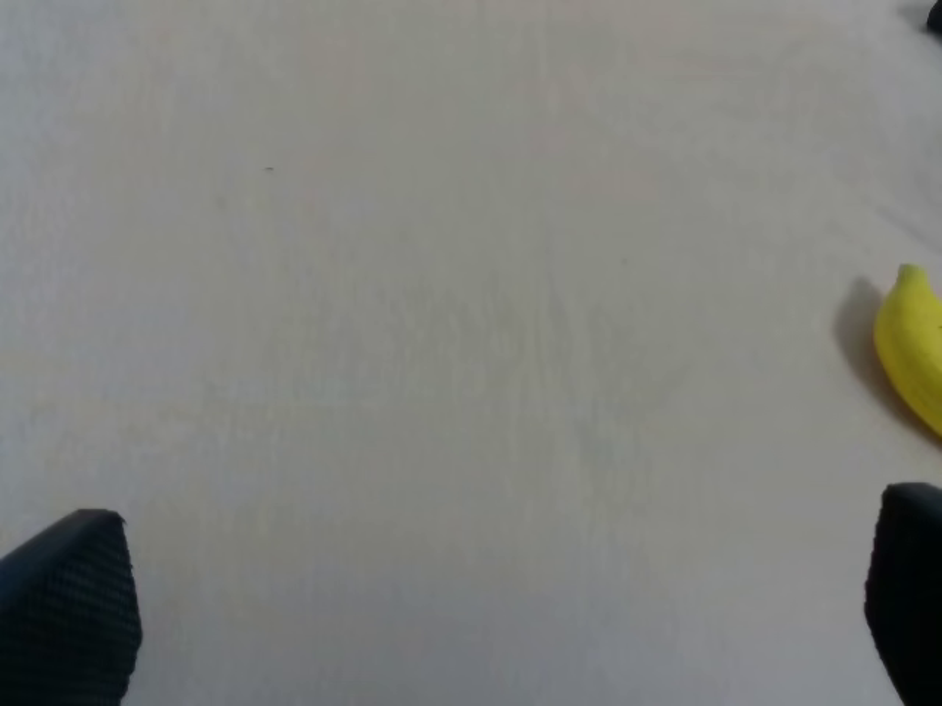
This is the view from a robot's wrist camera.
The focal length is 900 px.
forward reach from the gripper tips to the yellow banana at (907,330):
10.0 inches
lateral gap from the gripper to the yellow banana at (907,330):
7.2 inches to the right
